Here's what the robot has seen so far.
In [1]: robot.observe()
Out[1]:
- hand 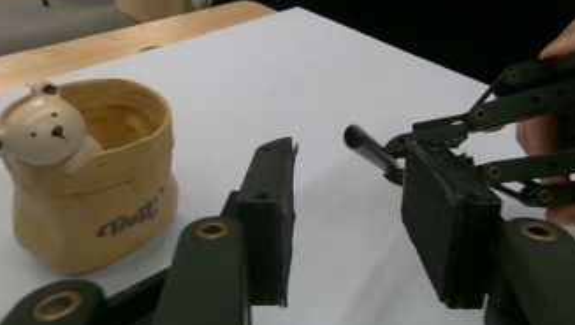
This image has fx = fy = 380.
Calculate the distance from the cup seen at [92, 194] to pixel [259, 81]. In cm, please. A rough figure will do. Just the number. 25
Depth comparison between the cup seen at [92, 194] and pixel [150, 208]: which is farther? pixel [150, 208]
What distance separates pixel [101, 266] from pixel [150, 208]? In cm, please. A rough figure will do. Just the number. 4
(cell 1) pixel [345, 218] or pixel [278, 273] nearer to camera pixel [278, 273]
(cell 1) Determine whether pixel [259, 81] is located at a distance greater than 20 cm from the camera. yes
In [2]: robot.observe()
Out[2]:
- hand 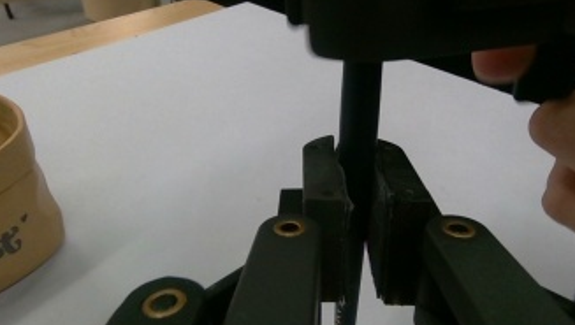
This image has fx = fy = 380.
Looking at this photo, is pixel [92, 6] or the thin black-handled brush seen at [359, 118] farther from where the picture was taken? pixel [92, 6]
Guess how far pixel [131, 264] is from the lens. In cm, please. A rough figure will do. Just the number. 21
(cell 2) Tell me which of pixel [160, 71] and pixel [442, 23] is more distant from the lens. pixel [160, 71]
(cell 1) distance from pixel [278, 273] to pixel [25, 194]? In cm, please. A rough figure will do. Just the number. 16
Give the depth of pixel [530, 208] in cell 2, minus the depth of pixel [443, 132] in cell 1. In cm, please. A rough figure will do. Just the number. 11
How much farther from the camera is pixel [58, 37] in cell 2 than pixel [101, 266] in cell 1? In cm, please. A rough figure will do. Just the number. 25
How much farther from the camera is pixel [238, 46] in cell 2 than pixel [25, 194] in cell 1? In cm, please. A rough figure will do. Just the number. 26
